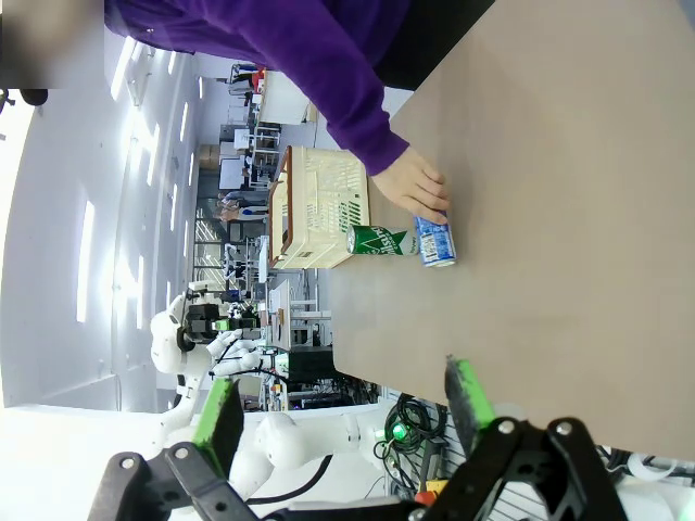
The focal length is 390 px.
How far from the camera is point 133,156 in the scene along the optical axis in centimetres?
347.1

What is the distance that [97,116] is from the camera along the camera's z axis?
2635 millimetres

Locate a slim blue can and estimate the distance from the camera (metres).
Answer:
[437,242], 0.589 metres

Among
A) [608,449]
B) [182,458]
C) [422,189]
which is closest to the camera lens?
[182,458]

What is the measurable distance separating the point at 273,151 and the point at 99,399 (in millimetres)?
3570

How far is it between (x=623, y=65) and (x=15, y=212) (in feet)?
8.716

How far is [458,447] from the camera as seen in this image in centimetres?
78.6

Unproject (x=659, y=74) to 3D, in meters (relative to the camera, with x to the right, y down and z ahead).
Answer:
(0.297, -0.185, 0.255)

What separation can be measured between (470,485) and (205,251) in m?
5.314

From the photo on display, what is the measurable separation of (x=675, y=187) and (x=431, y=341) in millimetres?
496

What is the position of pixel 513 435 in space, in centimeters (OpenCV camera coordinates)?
(4.6, 4.7, 9.6)

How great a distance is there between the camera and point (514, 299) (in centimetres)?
48.1

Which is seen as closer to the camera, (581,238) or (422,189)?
(581,238)

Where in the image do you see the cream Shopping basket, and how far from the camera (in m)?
[316,207], 0.907 m

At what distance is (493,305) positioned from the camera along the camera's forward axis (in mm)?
522

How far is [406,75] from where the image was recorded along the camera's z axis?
0.827 meters

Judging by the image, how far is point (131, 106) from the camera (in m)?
3.306

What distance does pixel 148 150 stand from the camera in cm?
386.1

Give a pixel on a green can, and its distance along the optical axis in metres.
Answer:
(377, 240), 0.697 metres

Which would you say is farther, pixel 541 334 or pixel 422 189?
pixel 422 189
